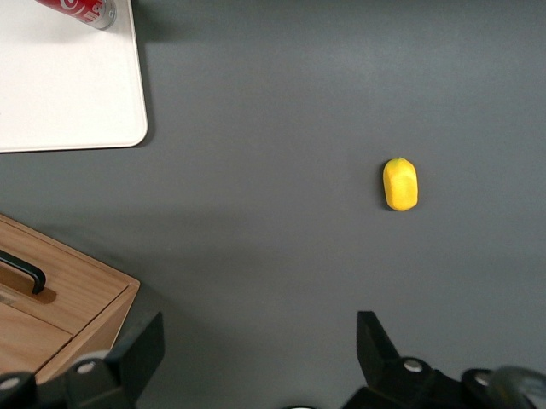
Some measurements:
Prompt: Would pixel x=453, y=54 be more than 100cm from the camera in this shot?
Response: No.

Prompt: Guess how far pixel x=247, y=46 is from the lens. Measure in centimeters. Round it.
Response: ~48cm.

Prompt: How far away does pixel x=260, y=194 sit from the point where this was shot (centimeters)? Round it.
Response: ~54cm.

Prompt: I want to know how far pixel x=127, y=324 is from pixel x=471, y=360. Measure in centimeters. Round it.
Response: ~65cm.

